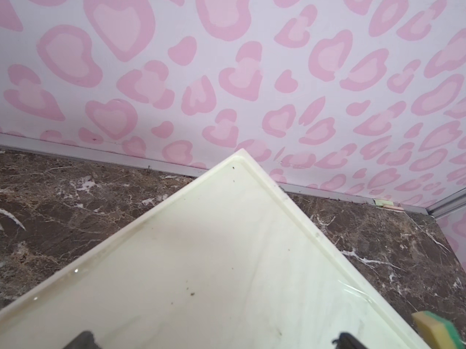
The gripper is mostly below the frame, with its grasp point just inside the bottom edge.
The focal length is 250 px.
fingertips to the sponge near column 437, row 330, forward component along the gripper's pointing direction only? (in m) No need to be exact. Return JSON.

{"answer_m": 0.12}

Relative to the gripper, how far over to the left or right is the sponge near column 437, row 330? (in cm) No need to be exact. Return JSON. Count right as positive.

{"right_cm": 25}

